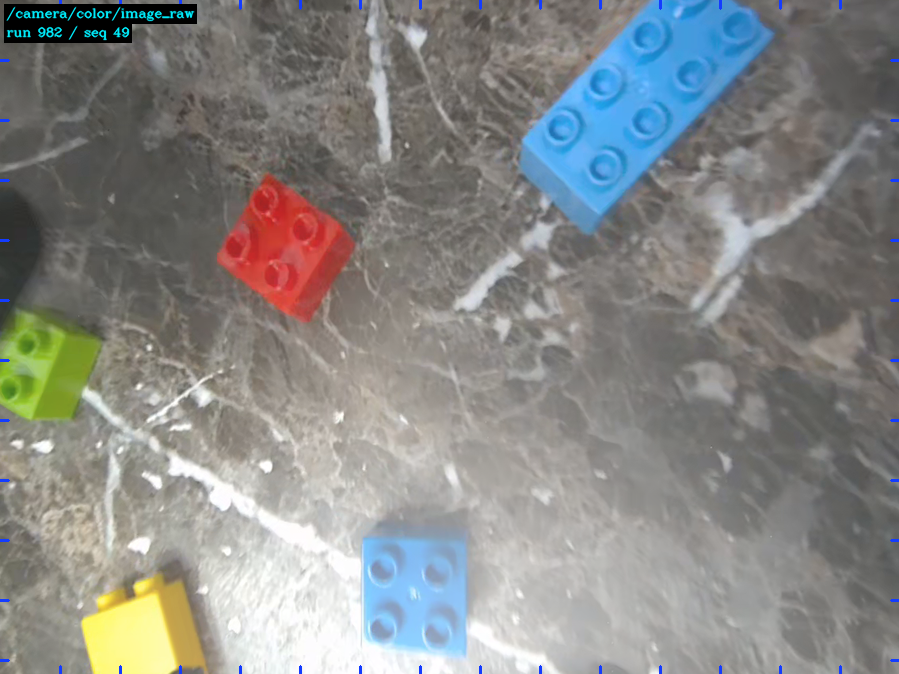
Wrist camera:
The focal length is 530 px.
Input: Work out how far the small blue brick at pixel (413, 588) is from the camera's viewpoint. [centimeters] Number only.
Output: 15.9
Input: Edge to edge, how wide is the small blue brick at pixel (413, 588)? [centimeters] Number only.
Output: 3.1
